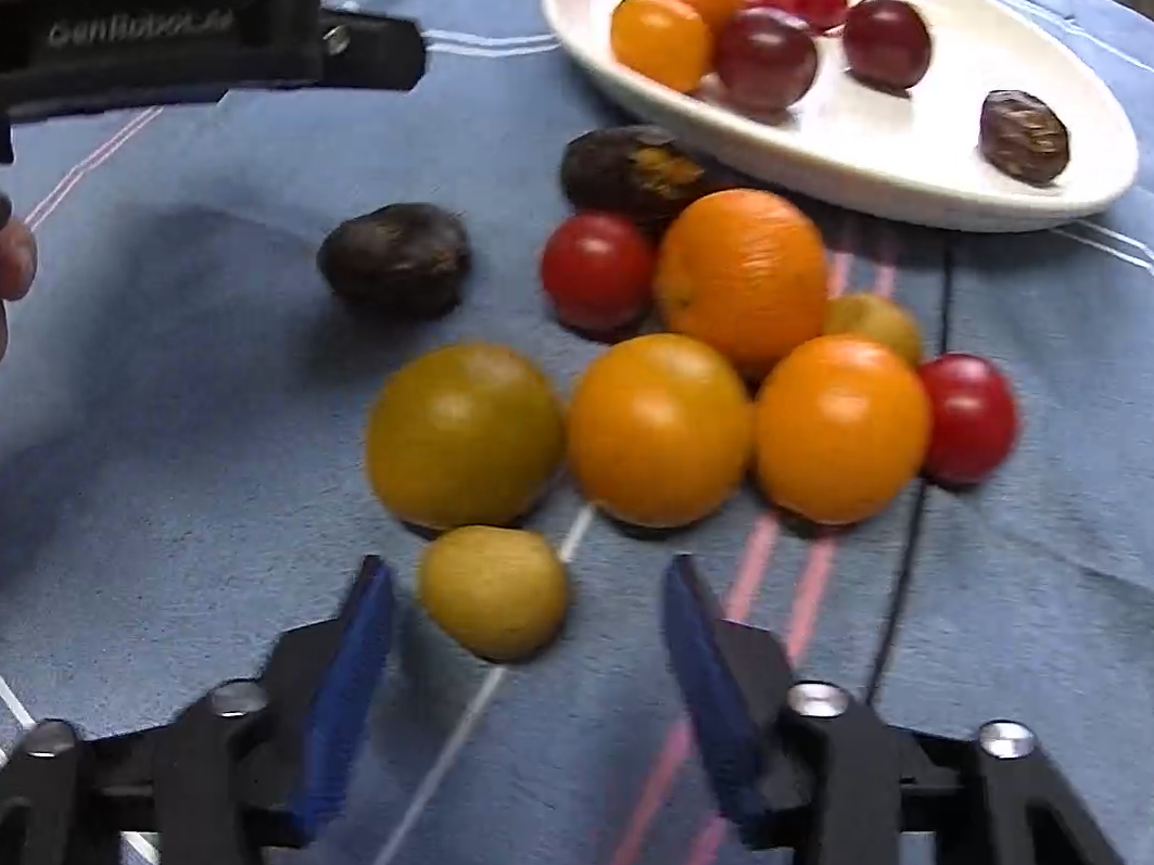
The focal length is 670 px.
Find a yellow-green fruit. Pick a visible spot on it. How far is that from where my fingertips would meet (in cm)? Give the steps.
Where the fingertips would meet: at (535, 587), depth ≈ 12.9 cm
Yellow-green fruit: at (465, 435), depth ≈ 12.3 cm
Forward = object depth - fingertip depth = 12.3 - 12.9 = -0.6 cm
Right of the fingertips ≈ -1.3 cm
Down from the fingertips ≈ -3.0 cm
Distance = √(forward² + right² + down²) = √((-0.6)² + (-1.3)² + (-3.0)²) = 3.3 cm
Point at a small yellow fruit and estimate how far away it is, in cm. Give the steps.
Pixel: (493, 590)
Opposite edges: (416, 588), (570, 602)
Apparent size = √((570 - 416)² + (602 - 588)²) = 155 px
Physical size ≈ 2.9 cm
Distance from the camera = focal length × physical size / apparent size = 670 × 2.9 / 155 = 12.5 cm
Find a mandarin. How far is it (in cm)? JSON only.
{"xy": [744, 277], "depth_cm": 13.6}
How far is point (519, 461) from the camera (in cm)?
12.6
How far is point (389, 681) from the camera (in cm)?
12.4
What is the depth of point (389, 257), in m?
0.164
